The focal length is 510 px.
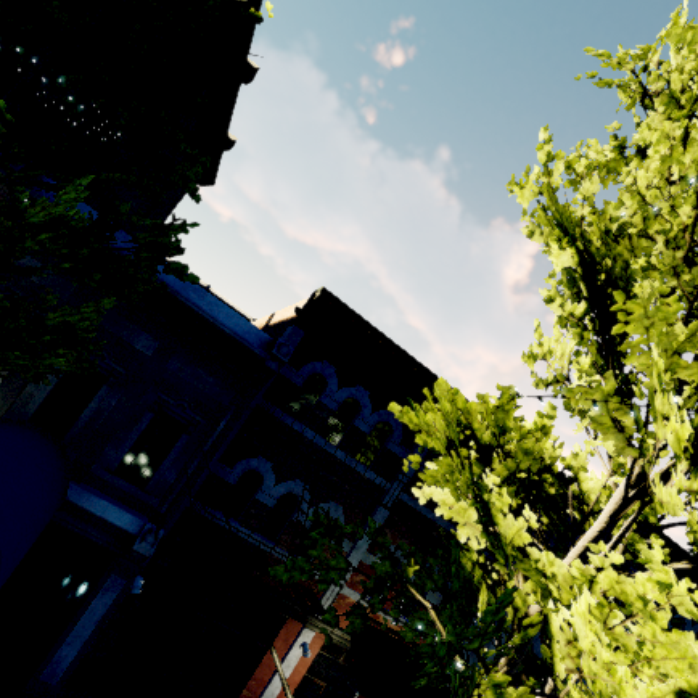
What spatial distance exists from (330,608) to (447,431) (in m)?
3.06

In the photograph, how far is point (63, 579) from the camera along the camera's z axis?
871cm

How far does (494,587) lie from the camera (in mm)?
9569

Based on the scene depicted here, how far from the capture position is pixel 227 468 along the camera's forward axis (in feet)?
34.9

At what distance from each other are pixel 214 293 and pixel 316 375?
37.7 m

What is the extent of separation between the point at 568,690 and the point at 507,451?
14.3 feet

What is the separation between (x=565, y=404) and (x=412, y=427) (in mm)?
4952

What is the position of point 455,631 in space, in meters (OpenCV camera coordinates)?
(1.07, 2.82, 4.91)

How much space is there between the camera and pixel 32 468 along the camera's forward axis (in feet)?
22.8

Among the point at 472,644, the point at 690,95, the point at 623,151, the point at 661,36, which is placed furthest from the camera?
the point at 661,36

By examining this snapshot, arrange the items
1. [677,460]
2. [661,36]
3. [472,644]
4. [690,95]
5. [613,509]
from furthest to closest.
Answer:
[661,36] → [690,95] → [613,509] → [472,644] → [677,460]

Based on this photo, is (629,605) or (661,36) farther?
(661,36)

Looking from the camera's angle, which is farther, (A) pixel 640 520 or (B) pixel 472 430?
(A) pixel 640 520

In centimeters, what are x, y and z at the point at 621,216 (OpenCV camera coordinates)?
(429, -204, 818)

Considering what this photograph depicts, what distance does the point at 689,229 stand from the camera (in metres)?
7.68

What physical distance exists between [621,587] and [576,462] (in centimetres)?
324

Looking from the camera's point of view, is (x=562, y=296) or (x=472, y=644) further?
(x=562, y=296)

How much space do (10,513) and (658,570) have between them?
6.86m

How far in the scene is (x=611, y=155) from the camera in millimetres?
9096

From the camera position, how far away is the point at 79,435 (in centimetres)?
898

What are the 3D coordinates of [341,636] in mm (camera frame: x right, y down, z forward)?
(-151, 6551, 11235)

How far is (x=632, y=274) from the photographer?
722cm

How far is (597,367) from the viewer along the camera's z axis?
959cm
